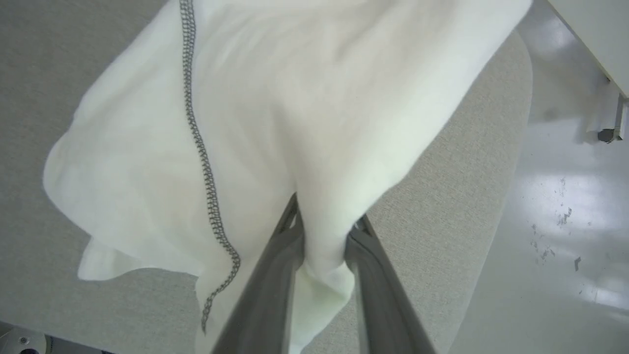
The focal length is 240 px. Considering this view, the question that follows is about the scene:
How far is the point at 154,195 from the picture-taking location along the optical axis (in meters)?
0.141

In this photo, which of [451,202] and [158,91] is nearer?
[158,91]

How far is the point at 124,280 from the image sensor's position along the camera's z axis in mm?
148

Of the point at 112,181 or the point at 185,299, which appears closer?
the point at 112,181

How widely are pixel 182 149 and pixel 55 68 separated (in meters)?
0.090

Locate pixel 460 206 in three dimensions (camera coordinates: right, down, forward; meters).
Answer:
(0.150, 0.032, 0.248)

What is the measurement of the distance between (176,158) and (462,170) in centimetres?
25.8

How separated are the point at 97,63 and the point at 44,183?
7.6 centimetres

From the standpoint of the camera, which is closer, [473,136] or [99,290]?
[99,290]

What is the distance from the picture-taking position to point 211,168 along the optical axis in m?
0.144

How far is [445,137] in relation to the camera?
0.244 meters

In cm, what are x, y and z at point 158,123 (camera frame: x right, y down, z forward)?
(-9.0, -3.0, 13.8)

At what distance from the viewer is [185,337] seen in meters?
0.159

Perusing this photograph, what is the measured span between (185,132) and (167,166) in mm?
23

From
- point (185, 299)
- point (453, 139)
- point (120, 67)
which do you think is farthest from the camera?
point (453, 139)

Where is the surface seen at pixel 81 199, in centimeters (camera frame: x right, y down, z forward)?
(-13.2, 1.4, 13.2)

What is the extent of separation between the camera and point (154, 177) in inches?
5.50

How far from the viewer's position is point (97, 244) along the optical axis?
5.59 inches

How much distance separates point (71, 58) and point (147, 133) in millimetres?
68

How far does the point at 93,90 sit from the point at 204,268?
0.405 feet

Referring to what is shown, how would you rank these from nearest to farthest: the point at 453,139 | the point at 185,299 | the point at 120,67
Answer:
the point at 120,67 < the point at 185,299 < the point at 453,139

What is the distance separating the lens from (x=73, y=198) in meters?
0.132

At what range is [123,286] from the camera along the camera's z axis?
0.483ft
